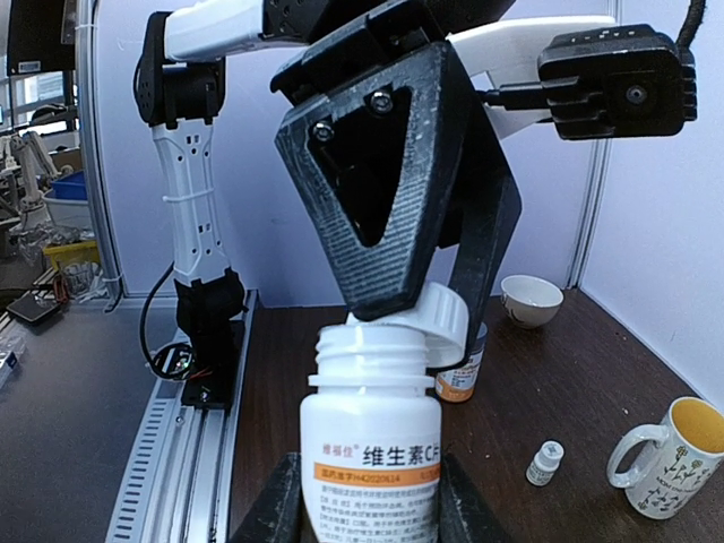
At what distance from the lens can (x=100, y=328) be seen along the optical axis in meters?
0.57

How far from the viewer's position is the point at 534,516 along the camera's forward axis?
31.6 centimetres

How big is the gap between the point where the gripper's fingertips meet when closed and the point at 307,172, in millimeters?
88

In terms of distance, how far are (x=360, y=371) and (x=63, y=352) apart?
2.210 ft

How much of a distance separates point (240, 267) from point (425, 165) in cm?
66.8

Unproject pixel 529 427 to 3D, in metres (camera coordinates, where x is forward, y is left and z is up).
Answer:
(0.435, -0.208, -0.202)

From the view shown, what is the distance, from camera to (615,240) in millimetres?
708

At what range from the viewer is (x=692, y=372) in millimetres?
491

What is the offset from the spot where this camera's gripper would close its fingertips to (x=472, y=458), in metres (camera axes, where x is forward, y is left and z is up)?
(0.303, -0.119, -0.164)

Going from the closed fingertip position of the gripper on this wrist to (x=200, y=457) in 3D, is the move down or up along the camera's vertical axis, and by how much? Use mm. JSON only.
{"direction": "down", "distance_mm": 159}

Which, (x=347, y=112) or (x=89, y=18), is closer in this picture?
(x=347, y=112)

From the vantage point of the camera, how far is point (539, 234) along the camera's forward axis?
0.79 metres

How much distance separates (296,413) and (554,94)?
447 mm

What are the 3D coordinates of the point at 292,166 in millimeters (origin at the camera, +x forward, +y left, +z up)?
(116, 23, 32)

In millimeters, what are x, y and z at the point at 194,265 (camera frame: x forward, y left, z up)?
(425, 206, 5)

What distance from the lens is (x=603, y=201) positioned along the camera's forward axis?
0.74m

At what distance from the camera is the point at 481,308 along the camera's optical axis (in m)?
0.11

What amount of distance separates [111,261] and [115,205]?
0.11 m

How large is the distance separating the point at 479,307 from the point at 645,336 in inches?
28.96

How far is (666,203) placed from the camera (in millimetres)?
561

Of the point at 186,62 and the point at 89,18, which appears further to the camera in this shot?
the point at 89,18

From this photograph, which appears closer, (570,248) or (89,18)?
(89,18)

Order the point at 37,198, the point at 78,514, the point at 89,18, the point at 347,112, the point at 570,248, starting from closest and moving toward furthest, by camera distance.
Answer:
the point at 347,112 → the point at 78,514 → the point at 89,18 → the point at 570,248 → the point at 37,198

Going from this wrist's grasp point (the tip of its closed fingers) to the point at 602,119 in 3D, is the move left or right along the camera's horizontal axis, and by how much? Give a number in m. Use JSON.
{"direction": "right", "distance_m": 0.080}

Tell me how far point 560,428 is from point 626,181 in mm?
540

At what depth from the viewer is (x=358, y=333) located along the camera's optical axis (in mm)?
80

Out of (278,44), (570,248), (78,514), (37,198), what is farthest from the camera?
(37,198)
